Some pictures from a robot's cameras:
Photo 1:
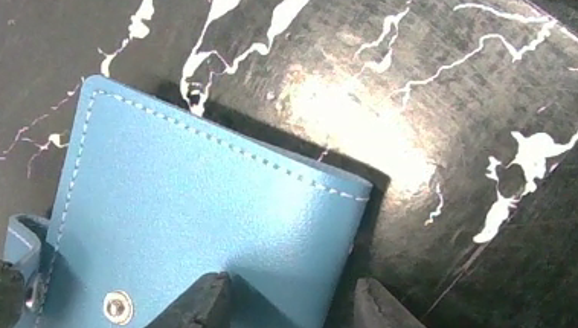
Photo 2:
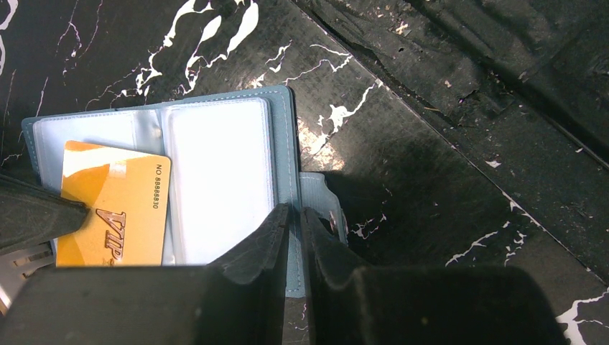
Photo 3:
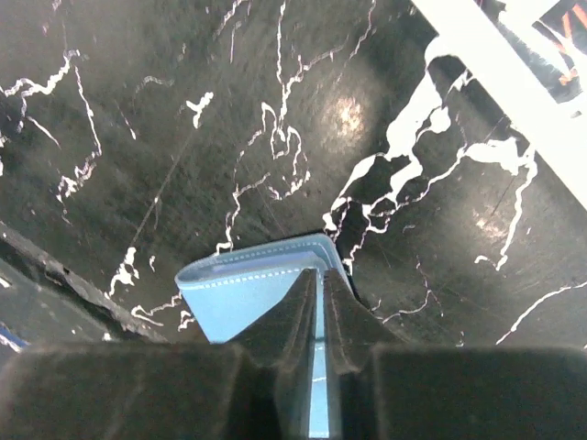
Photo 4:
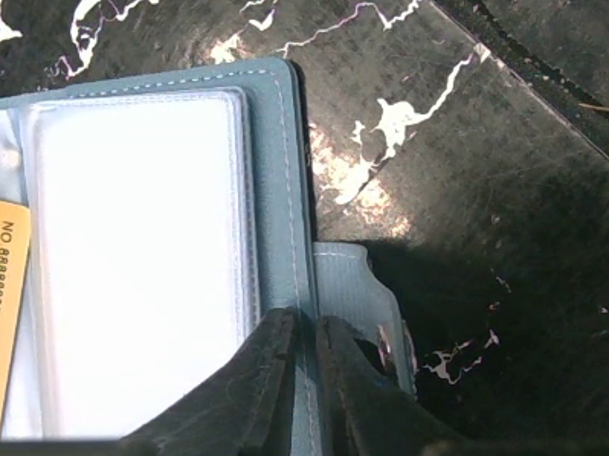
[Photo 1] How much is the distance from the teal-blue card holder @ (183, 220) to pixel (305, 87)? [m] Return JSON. {"value_m": 0.041}
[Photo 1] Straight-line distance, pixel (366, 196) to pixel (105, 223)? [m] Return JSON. {"value_m": 0.064}
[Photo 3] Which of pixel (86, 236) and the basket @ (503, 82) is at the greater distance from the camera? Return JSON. {"value": "pixel (86, 236)"}
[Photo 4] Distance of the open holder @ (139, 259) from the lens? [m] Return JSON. {"value_m": 0.154}
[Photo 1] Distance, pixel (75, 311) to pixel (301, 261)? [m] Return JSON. {"value_m": 0.063}
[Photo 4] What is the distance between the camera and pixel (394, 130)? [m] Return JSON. {"value_m": 0.142}
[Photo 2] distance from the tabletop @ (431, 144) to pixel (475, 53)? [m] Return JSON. {"value_m": 0.042}
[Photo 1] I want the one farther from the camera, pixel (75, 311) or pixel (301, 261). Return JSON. {"value": "pixel (75, 311)"}
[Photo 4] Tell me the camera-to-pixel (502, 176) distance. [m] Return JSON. {"value_m": 0.136}
